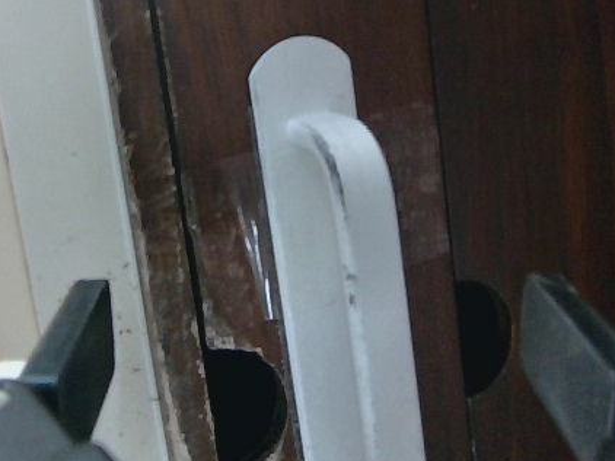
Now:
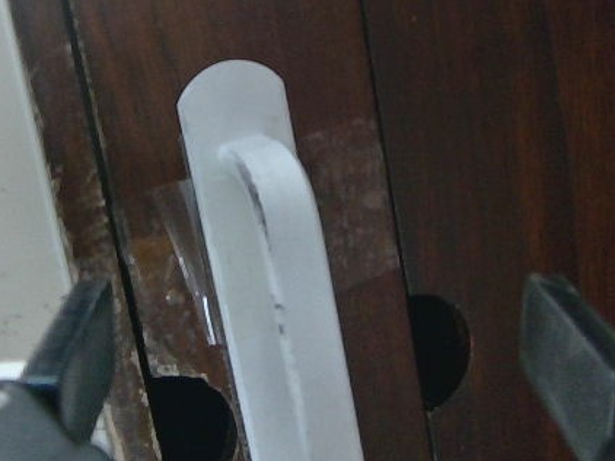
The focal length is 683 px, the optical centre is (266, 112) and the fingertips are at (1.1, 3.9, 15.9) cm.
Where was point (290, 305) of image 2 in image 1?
[362, 276]
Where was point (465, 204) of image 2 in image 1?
[513, 193]
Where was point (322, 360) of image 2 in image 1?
[390, 333]
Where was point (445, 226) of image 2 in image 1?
[493, 214]
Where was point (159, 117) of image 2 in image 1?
[230, 89]
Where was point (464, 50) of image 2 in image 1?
[519, 40]
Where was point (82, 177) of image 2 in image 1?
[153, 144]
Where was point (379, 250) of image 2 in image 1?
[431, 233]
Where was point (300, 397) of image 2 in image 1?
[367, 368]
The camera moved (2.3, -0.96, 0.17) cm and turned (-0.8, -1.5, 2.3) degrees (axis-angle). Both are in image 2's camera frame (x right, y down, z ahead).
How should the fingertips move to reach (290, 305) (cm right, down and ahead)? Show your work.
Same point in image 1: (362, 276)
Lens distortion: small
Without the rotation = (362, 276) rotated by (0.8, 1.5, -2.3) degrees = (386, 262)
Disparity in x = 386 - 290 = 96 px
Pixels from centre = 386 - 266 = 120 px
Depth = (focal length * move right - pixels from centre * move ahead) / disparity = (683 * 2.3 - 120 * 0.17) / 96 = (1570.9 - 20.4) / 96 = 1550.5 / 96 = 16.2 cm
Right of the camera = (x - centre x) * depth / focal length = (290 - 266) * 16.2 / 683 = 0.6 cm
Down from the camera = (y - centre y) * depth / focal length = (305 - 112) * 16.2 / 683 = 4.6 cm
From the fingertips = (right, down, depth) - fingertips = (0.6, 4.6, 16.2) - (1.1, 3.9, 15.9) = (-0.5, 0.7, 0.3) cm
Is that point where the fingertips would close? yes
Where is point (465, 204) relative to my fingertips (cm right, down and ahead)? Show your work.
Same point in image 1: (513, 193)
Lens distortion: small
Without the rotation = (513, 193) rotated by (0.8, 1.5, -2.3) degrees = (536, 174)
Disparity in x = 536 - 465 = 71 px
Pixels from centre = 536 - 266 = 270 px
Depth = (focal length * move right - pixels from centre * move ahead) / disparity = (683 * 2.3 - 270 * 0.17) / 71 = (1570.9 - 45.9) / 71 = 1525 / 71 = 21.5 cm
Right of the camera = (x - centre x) * depth / focal length = (465 - 266) * 21.5 / 683 = 6.3 cm
Down from the camera = (y - centre y) * depth / focal length = (204 - 112) * 21.5 / 683 = 2.9 cm
From the fingertips = (right, down, depth) - fingertips = (6.3, 2.9, 21.5) - (1.1, 3.9, 15.9) = (5.2, -1.0, 5.6) cm
Is that point where the fingertips would close? no
